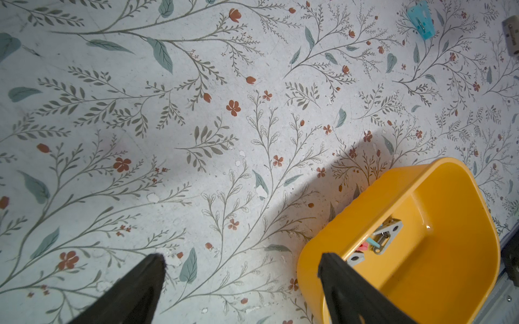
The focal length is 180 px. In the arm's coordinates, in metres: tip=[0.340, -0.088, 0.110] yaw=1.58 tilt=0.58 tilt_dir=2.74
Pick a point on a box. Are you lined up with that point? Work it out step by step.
Box: pixel (449, 266)
Going straight down, the gripper lands at: (225, 214)
Offset right in the image ≈ 0.320 m
Offset up in the image ≈ -0.086 m
Image right, in the arm's axes = (cos(yaw), sin(yaw)) = (cos(1.58), sin(1.58)) = (-0.009, 1.000)
Image up, in the arm's axes = (-sin(yaw), cos(yaw)) = (-1.000, -0.009)
Move = offset right * image right + offset up * image up = 0.320 * (-0.009, 1.000) + (-0.086) * (-1.000, -0.009) = (0.083, 0.321) m
Goal = tip + move = (0.340, -0.088) + (0.083, 0.321) = (0.423, 0.233) m
Distance to move = sqrt(0.083^2 + 0.321^2) = 0.332 m
Lined up (within 0.02 m)? 0.332 >= 0.02, so no
